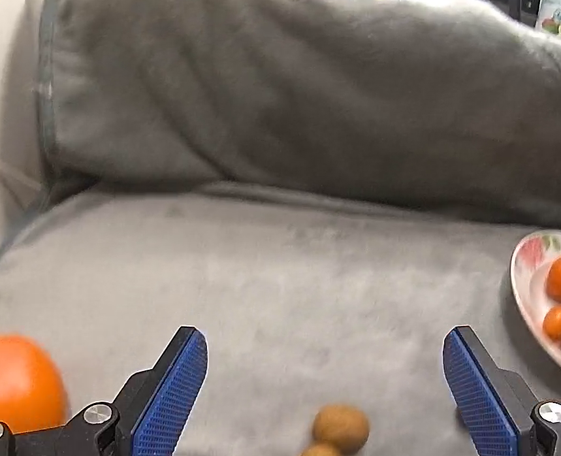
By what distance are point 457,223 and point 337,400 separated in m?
0.23

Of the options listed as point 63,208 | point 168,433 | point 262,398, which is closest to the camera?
point 168,433

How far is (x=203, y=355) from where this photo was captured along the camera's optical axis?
0.12 meters

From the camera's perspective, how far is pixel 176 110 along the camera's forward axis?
32.6 centimetres

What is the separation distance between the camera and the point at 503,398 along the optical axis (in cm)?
7.4

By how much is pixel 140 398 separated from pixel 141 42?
292 millimetres

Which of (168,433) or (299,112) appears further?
(299,112)

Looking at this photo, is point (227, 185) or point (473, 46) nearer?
point (473, 46)

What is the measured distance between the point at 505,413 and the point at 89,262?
291mm

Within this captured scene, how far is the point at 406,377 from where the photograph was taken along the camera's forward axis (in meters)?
0.23

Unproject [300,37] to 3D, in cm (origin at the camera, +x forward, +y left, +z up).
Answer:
(27.7, -1.2, 14.2)

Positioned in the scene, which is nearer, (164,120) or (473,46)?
(473,46)

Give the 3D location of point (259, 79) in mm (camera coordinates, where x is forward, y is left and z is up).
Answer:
(299, 18, 115)

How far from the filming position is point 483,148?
317 millimetres

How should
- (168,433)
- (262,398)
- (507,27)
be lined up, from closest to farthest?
1. (168,433)
2. (262,398)
3. (507,27)

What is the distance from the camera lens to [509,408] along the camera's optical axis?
2.75 inches

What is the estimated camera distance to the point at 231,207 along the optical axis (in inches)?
13.93

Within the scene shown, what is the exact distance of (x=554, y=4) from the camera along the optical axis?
0.41m

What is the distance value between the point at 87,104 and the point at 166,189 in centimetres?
10.8

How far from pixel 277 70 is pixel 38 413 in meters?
0.28

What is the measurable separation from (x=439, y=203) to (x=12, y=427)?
38.0cm

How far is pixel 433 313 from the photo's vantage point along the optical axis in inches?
10.72

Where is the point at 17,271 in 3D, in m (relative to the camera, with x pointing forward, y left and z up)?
(0.268, 0.209, -0.034)
